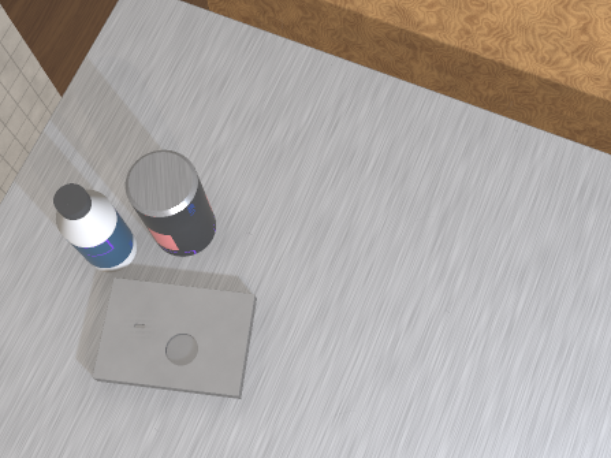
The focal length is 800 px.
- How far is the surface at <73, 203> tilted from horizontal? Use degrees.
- 0 deg
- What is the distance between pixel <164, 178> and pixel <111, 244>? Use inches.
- 4 inches
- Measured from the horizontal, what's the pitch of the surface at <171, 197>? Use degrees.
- 0 deg
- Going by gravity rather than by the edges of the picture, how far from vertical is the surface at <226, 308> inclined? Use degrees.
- 90 deg
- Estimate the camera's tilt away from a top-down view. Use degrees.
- 20 deg
